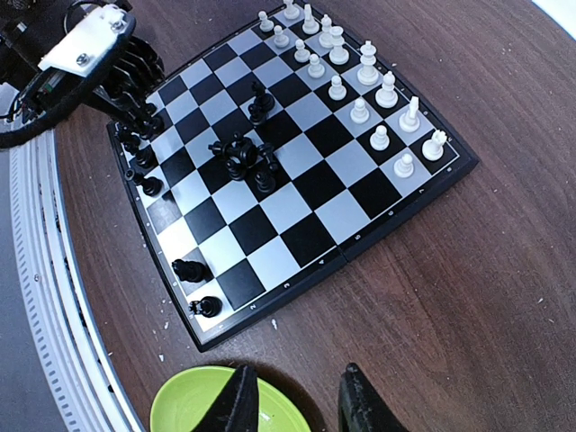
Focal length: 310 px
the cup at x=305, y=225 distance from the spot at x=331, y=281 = No cup visible.
distance from camera to the board at x=306, y=202 = 0.24 meters.
the spot at x=52, y=76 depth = 0.11 meters.
the spot at x=289, y=328 camera distance = 0.23 meters.
plate (x, y) = x=193, y=406
